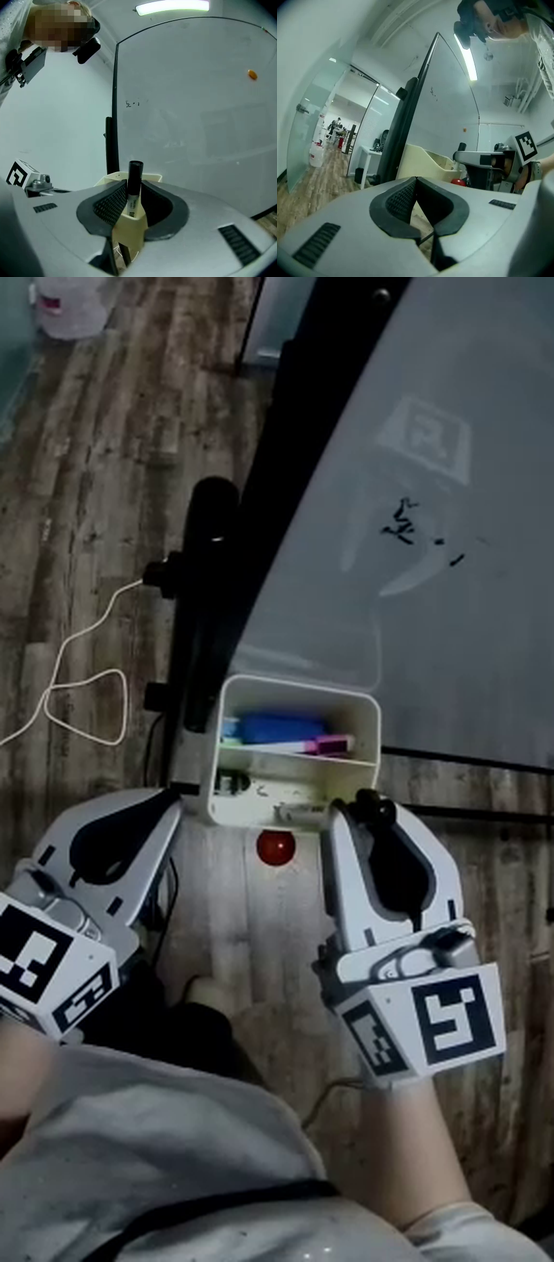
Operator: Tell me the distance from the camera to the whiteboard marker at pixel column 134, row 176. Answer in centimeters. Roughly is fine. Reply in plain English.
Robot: 10 cm from the camera.
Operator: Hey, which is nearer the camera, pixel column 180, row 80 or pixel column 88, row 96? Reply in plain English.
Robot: Pixel column 180, row 80 is closer to the camera.
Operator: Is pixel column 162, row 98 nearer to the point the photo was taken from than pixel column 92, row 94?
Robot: Yes
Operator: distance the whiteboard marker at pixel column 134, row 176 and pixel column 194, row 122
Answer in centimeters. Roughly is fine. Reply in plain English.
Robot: Approximately 15 cm.
